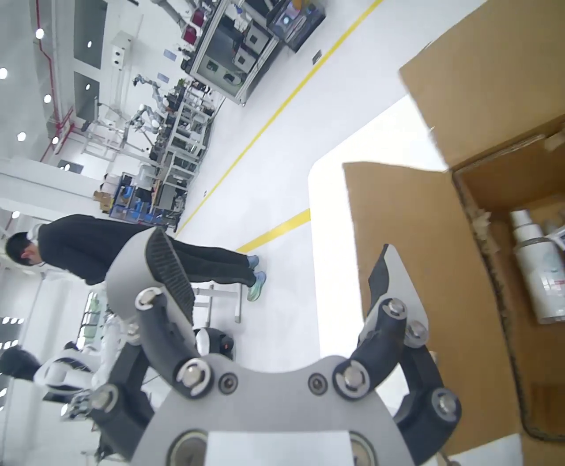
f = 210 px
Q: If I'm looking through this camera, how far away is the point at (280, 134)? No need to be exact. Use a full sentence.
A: Along the camera's viewing axis, the point at (280, 134) is 2.1 m out.
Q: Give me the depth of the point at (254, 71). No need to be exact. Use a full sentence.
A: The depth of the point at (254, 71) is 2.7 m.
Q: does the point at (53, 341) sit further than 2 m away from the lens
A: yes
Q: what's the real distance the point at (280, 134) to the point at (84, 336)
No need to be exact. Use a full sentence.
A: Between the point at (280, 134) and the point at (84, 336), the distance is 6.2 m.
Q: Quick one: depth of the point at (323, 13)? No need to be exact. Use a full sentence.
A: From the viewpoint of this photo, the point at (323, 13) is 2.0 m away.
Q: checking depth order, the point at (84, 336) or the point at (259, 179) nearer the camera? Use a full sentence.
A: Of the point at (259, 179) and the point at (84, 336), the one nearer the lens is the point at (259, 179).
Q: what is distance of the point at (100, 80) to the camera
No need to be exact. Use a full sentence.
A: The distance from the camera to the point at (100, 80) is 5.1 m.
